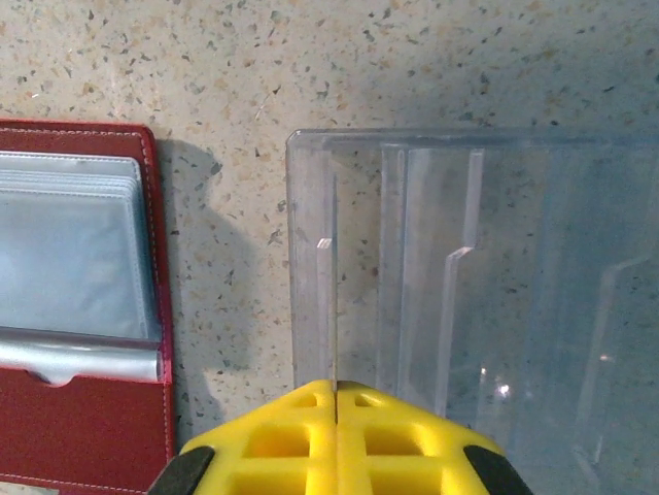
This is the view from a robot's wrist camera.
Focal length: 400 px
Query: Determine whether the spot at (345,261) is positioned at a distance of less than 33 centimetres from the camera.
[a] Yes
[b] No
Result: [a] Yes
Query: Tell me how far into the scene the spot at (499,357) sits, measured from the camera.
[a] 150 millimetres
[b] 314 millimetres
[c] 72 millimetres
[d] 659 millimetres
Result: [a] 150 millimetres
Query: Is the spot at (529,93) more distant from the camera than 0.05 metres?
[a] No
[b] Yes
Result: [b] Yes
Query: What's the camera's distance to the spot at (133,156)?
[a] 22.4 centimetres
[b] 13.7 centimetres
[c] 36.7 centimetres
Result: [b] 13.7 centimetres
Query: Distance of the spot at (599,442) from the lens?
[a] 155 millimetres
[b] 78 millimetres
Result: [a] 155 millimetres
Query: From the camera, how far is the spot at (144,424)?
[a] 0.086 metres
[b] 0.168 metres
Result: [b] 0.168 metres
